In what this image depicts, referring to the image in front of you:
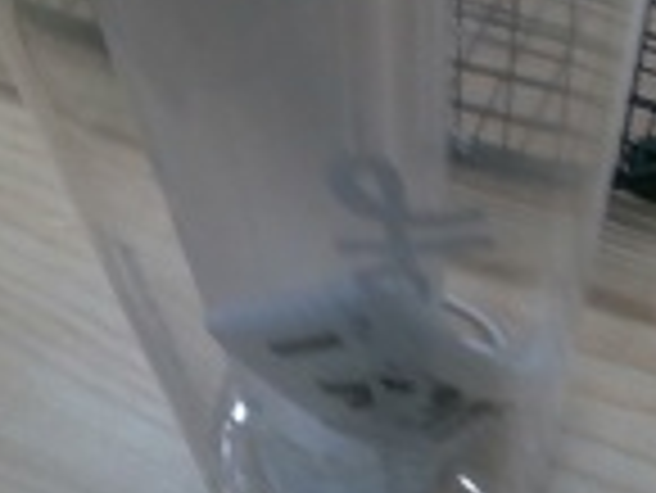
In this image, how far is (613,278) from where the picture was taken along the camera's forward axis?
0.712 ft

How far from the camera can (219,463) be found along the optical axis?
0.635 ft

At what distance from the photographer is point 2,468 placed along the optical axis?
0.203 meters

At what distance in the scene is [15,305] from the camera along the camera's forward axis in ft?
0.756

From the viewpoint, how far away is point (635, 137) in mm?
237
